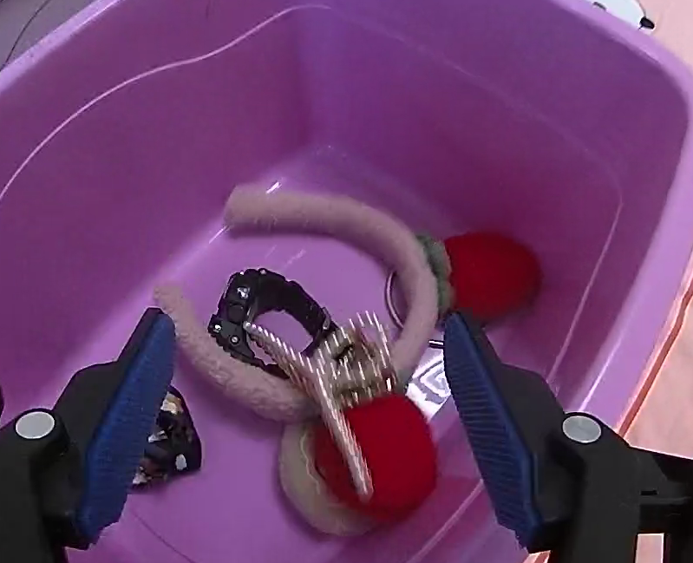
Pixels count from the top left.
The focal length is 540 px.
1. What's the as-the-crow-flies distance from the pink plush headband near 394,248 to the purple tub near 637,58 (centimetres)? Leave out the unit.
18.1
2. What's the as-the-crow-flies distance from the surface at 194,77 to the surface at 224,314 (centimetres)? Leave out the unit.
13.0
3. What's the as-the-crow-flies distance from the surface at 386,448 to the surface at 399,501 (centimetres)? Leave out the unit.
2.6
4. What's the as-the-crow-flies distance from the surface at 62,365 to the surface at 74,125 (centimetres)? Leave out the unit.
16.5
